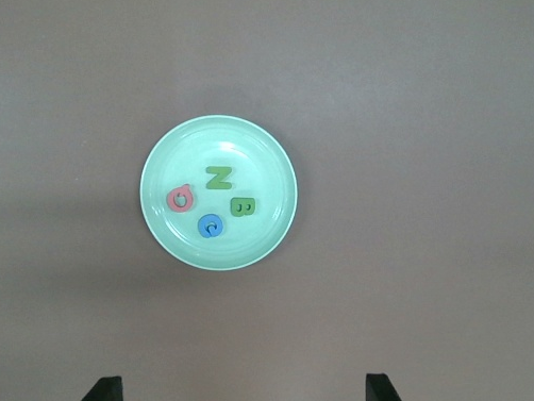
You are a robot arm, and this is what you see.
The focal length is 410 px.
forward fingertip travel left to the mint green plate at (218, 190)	390mm
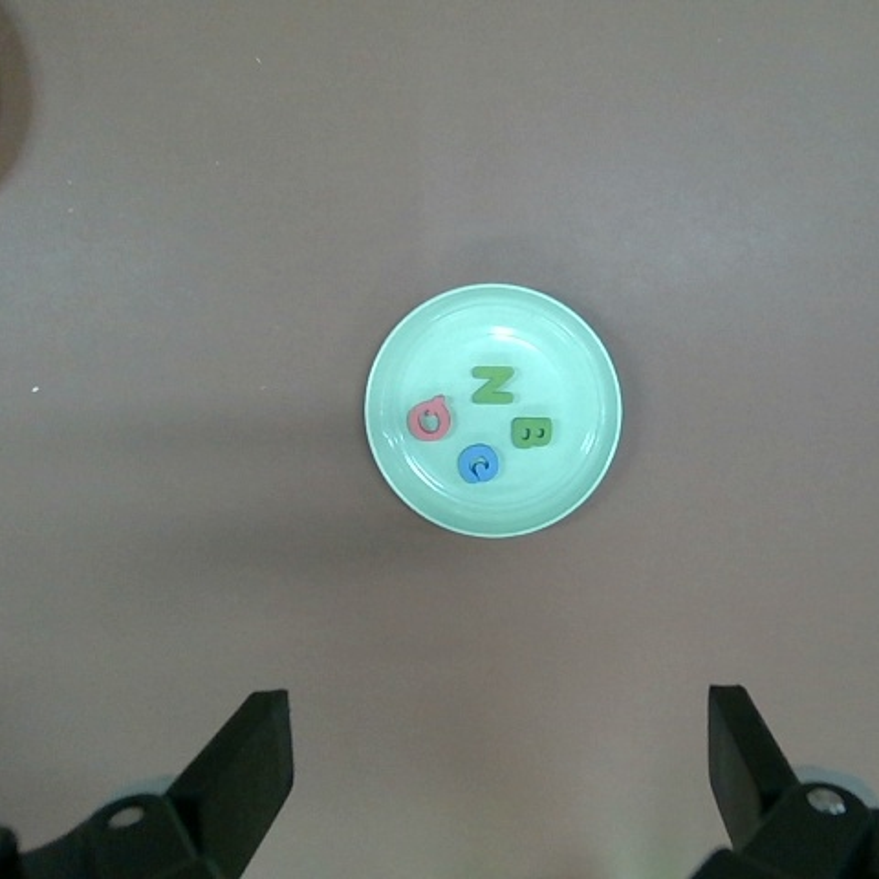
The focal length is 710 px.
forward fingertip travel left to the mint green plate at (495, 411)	413mm
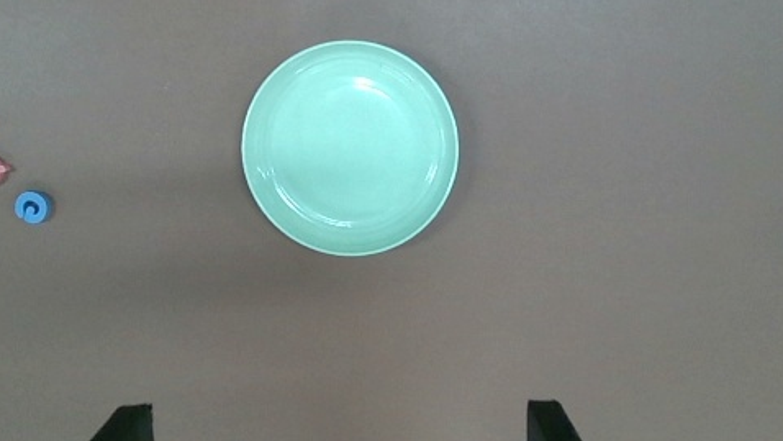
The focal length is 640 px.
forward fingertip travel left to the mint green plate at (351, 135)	443mm
